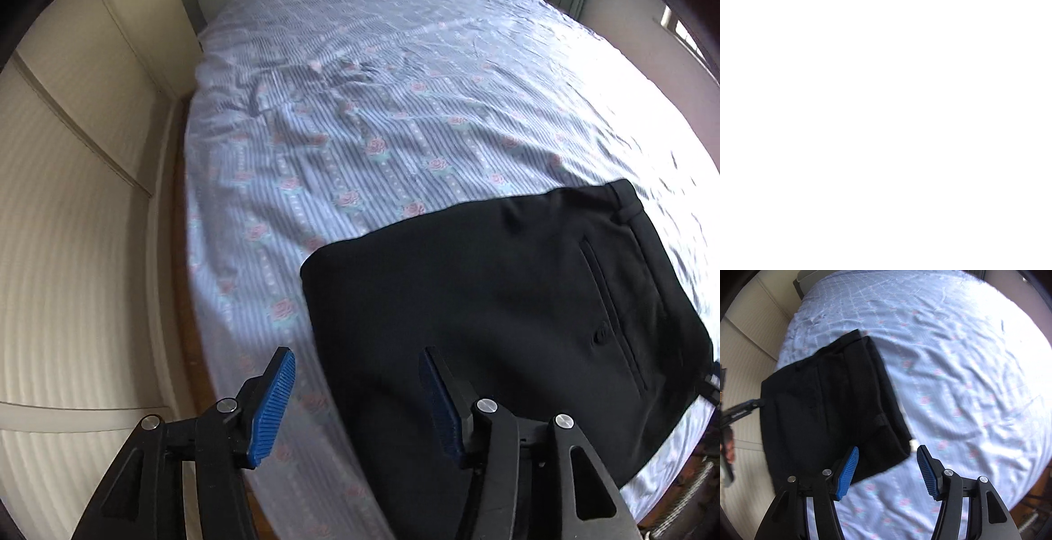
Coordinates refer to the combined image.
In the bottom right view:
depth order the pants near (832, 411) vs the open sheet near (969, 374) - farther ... the open sheet
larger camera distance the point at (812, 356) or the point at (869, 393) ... the point at (812, 356)
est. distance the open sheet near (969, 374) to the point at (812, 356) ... 32.0 cm
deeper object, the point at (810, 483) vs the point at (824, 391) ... the point at (824, 391)
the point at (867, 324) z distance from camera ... 27.9 cm
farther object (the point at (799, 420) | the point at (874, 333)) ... the point at (874, 333)
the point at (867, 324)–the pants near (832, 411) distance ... 25.6 cm
